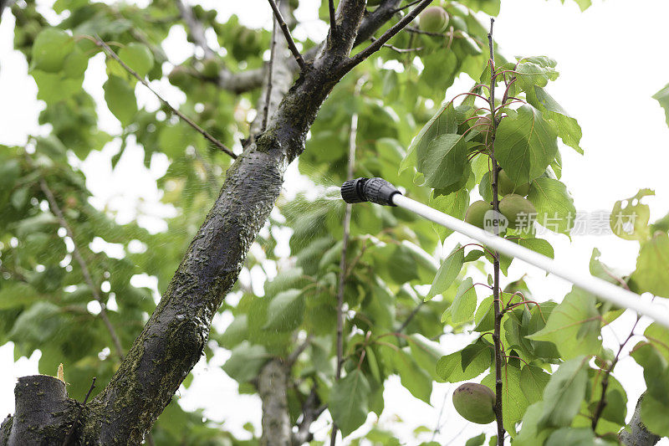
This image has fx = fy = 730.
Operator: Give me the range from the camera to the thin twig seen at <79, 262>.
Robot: Estimated at 115.9 cm.
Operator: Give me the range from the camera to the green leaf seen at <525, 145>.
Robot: Estimated at 61.1 cm.
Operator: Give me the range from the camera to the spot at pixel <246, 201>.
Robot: Estimated at 65.1 cm.
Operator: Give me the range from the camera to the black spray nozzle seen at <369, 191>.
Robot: Estimated at 64.6 cm.
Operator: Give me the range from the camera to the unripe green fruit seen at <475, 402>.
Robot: Estimated at 61.3 cm.
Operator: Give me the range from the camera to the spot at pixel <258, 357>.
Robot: Estimated at 120.9 cm.
